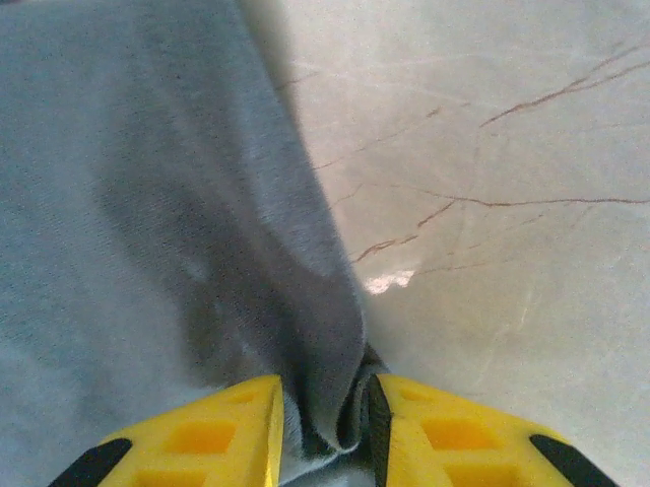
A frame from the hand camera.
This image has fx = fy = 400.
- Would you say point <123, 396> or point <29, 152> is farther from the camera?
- point <123, 396>
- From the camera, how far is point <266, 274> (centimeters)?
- approx. 9.5 cm
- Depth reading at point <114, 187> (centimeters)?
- approx. 8.8 cm
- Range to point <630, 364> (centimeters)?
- approx. 8.0 cm
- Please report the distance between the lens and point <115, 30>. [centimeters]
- approx. 7.6 cm
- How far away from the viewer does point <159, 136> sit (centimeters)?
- approx. 8.4 cm
